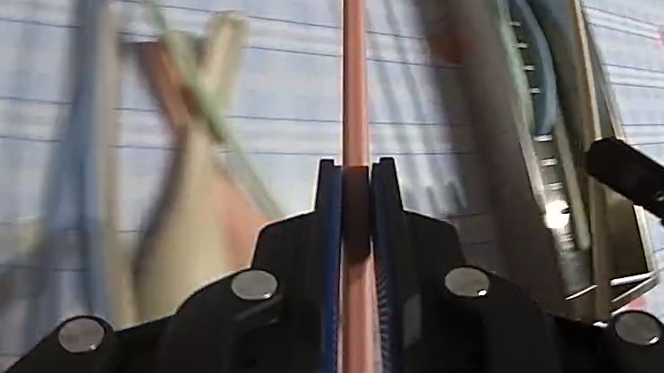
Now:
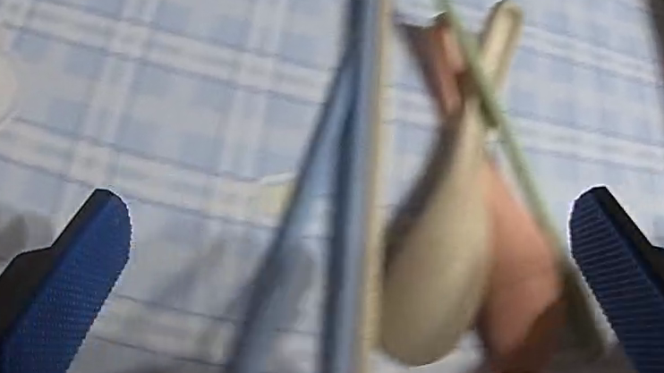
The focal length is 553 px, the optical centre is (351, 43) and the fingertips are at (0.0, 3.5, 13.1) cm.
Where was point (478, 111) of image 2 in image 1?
[205, 125]
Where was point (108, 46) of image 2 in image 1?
out of view
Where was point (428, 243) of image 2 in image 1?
[167, 264]
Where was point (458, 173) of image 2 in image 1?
[188, 193]
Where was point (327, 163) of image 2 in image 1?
[69, 198]
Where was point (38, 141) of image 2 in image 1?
out of view
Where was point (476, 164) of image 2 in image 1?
[206, 179]
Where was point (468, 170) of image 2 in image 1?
[197, 188]
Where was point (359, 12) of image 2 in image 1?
[84, 39]
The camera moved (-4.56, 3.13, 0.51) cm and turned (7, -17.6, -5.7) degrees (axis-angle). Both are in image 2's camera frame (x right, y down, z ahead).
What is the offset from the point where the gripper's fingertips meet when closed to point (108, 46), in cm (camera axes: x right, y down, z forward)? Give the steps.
Match in image 1: out of view, so can't triangulate
Depth ≈ 19.5 cm
Right of the camera ≈ -9.2 cm
Down from the camera ≈ 0.1 cm
From the fingertips = (right, down, depth) − fingertips = (-9.2, 0.1, 19.5) − (0.0, 3.5, 13.1) = (-9.2, -3.4, 6.4) cm
Between the fingers? no
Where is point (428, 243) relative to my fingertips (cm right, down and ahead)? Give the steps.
Match in image 1: (167, 264)
Lens distortion: too large to triangulate
Depth ≈ 17.7 cm
Right of the camera ≈ 2.6 cm
Down from the camera ≈ 6.8 cm
From the fingertips = (right, down, depth) − fingertips = (2.6, 6.8, 17.7) − (0.0, 3.5, 13.1) = (2.6, 3.3, 4.6) cm
Between the fingers? no
